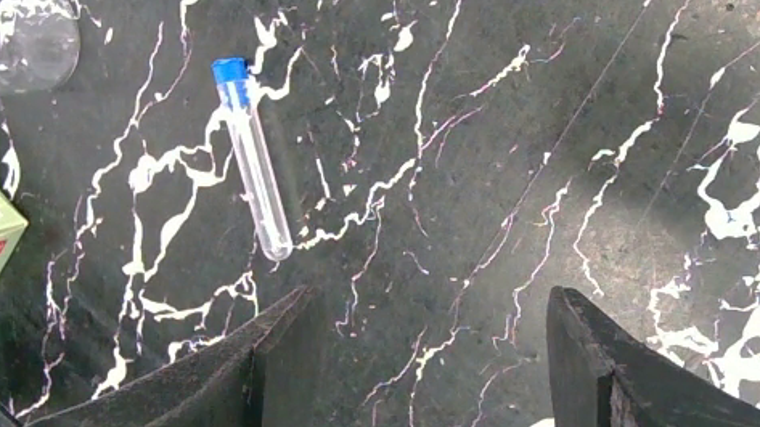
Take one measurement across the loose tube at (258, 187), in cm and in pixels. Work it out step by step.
True size ≈ 8.5 cm
Endpoints: (226, 57), (277, 260)
Apparent size = √((277 − 226)² + (260 − 57)²) = 209 px
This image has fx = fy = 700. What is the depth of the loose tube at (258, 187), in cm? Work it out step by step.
Distance from the camera = focal length × true size ÷ apparent size = 700 × 8.5 ÷ 209 = 28.5 cm
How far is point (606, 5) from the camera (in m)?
0.233
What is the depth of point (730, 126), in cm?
22.7
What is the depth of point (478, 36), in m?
0.252
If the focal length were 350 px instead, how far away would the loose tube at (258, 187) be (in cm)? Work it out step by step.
Distance from the camera = focal length × true size ÷ apparent size = 350 × 8.5 ÷ 209 = 14.2 cm
